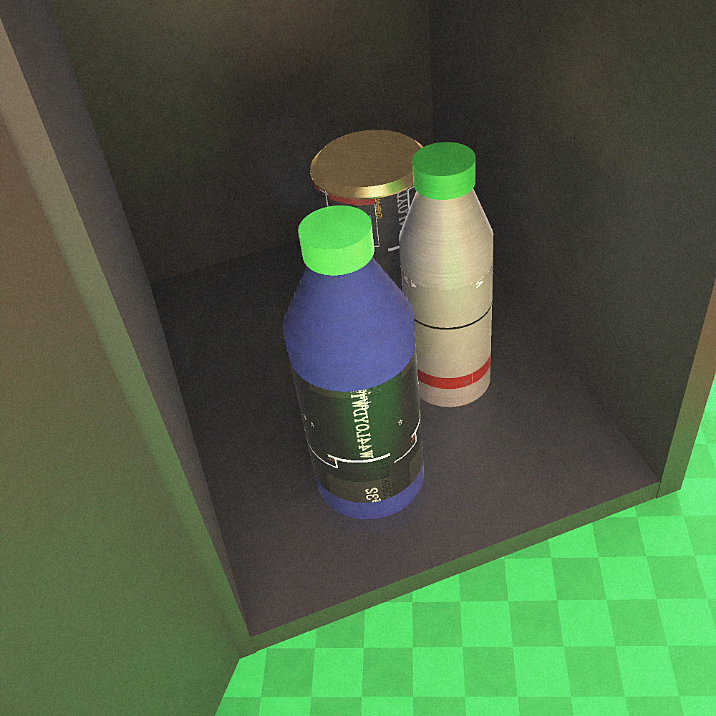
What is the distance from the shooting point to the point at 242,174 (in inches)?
21.98

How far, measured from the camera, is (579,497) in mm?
427

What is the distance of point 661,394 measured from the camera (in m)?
0.401

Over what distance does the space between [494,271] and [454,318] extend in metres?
0.142

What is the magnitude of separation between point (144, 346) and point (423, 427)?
0.207 meters

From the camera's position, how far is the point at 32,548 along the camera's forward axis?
0.761ft

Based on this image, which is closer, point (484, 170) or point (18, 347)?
point (18, 347)

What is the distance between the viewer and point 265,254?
1.969 feet

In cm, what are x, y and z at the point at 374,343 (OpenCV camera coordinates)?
(0.7, -0.6, 34.8)

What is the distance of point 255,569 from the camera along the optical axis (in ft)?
1.364

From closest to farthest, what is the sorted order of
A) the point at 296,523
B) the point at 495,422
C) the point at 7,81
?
the point at 7,81, the point at 296,523, the point at 495,422

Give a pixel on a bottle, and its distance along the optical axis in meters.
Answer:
[448,276], 0.410 meters

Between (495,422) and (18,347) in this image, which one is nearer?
(18,347)

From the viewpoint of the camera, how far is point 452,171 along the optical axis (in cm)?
38.2

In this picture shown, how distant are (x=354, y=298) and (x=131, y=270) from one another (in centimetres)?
12.1

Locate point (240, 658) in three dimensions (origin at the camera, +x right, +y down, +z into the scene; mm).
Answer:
(-57, 145, 398)

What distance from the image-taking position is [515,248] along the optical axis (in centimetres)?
51.5

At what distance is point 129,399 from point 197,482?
105 millimetres
